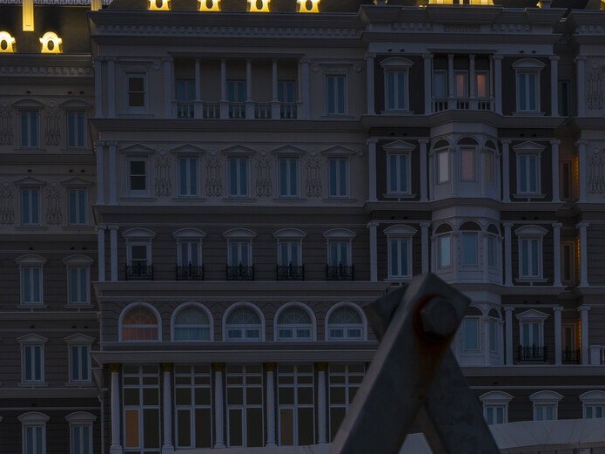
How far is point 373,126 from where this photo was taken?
6917 centimetres

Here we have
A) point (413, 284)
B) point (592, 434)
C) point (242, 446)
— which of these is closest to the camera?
point (413, 284)

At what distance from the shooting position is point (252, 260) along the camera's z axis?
69.9 m

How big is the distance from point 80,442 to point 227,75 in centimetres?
1817

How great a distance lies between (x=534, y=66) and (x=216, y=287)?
16318 mm

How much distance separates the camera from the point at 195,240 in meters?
69.6

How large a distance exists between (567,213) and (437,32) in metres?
9.61

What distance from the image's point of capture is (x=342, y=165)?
70.7 m

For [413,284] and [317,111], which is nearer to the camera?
[413,284]

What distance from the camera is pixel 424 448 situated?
4247 centimetres

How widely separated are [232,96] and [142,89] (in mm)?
3868

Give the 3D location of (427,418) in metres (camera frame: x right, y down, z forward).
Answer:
(0.36, 0.55, 4.78)

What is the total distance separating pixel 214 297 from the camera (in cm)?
6901

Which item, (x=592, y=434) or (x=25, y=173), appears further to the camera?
(x=25, y=173)

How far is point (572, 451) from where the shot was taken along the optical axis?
148 feet

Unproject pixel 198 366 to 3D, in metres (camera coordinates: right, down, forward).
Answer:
(-4.27, 5.69, 68.49)

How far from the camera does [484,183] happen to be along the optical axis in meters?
68.7

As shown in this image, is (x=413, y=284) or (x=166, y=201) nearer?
(x=413, y=284)

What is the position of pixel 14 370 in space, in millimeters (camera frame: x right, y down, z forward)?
(-12989, 6465, 75608)

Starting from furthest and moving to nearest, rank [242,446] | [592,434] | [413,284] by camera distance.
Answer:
[242,446], [592,434], [413,284]

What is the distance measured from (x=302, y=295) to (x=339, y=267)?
1962mm

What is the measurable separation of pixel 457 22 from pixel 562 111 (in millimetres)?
6348

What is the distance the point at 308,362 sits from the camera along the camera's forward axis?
68.4 meters
